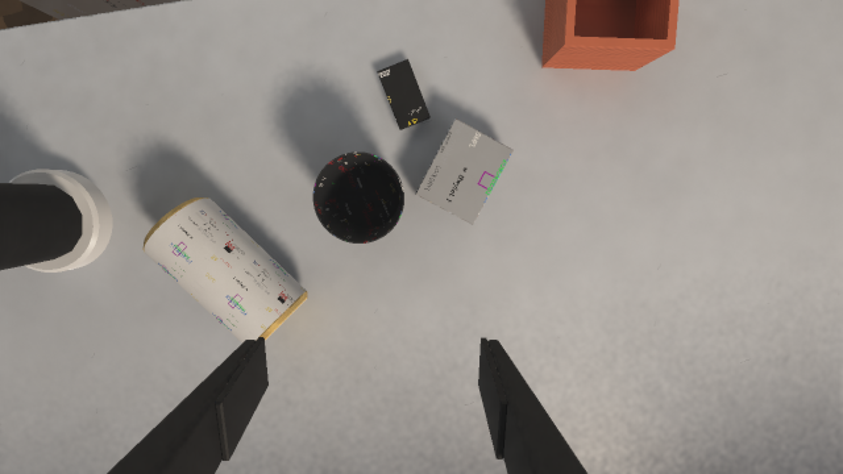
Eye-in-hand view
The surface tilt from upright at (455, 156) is 90 deg.
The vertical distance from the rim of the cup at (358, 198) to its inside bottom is 6.9 cm.
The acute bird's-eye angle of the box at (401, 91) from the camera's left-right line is 68 deg.
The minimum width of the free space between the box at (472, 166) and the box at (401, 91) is 1.9 cm.
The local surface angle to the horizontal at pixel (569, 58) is 90 deg.
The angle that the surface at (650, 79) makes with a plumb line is 90 deg.
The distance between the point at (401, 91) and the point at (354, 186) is 9.2 cm.
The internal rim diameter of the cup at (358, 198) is 6.6 cm.
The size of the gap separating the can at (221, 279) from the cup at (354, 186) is 6.1 cm.
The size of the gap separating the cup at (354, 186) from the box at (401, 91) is 3.6 cm.
